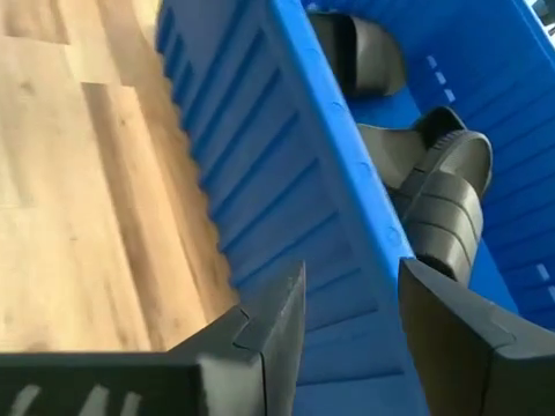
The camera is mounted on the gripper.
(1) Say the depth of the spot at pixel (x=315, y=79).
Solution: about 18 centimeters
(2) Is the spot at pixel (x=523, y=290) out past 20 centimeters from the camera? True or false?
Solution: true
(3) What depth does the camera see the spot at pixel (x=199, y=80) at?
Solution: about 32 centimeters
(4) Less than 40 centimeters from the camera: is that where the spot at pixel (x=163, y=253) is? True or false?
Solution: true
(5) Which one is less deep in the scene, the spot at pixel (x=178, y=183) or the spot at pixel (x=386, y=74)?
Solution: the spot at pixel (x=178, y=183)
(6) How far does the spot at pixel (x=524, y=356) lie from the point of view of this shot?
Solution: about 5 centimeters
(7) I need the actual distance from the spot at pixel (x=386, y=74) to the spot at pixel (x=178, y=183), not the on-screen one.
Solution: about 37 centimeters
